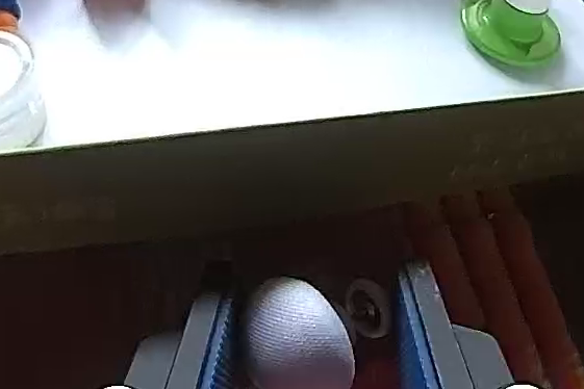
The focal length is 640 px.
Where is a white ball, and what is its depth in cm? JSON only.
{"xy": [301, 360], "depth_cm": 10.1}
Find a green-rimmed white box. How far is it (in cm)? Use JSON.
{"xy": [283, 78], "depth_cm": 17.0}
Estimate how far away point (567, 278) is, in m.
0.144
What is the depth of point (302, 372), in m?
0.101
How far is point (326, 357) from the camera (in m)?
0.101
